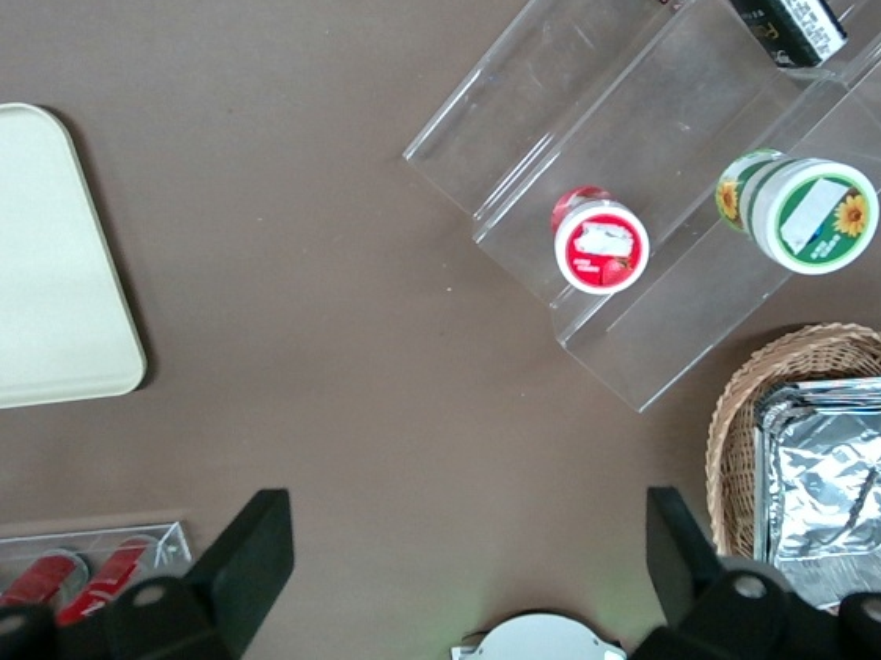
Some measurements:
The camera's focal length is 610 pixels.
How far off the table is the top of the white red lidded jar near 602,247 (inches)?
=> ~6.7 inches.
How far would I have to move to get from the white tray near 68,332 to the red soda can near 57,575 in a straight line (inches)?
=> ~9.8 inches.
